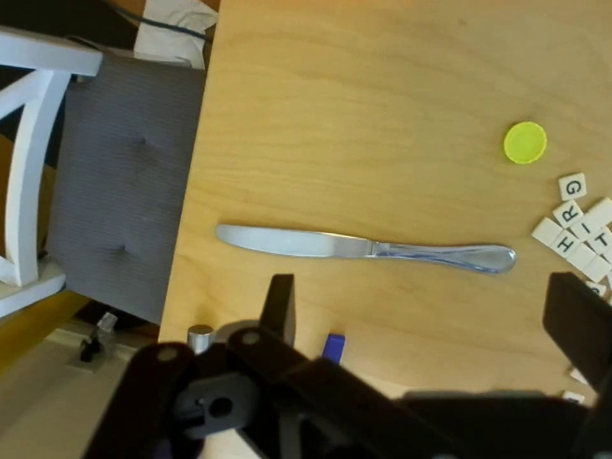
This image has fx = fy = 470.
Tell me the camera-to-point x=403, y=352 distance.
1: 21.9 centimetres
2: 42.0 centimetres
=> 2
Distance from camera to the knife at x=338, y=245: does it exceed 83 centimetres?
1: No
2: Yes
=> 1
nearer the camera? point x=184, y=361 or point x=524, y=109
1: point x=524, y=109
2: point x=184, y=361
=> 2
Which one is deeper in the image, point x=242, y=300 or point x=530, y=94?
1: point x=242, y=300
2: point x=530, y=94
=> 1
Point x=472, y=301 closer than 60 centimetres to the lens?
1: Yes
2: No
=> 1
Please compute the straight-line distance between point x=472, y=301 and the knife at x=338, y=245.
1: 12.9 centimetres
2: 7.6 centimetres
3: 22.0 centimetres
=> 1
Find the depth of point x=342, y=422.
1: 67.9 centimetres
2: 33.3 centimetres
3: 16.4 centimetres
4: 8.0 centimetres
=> 4
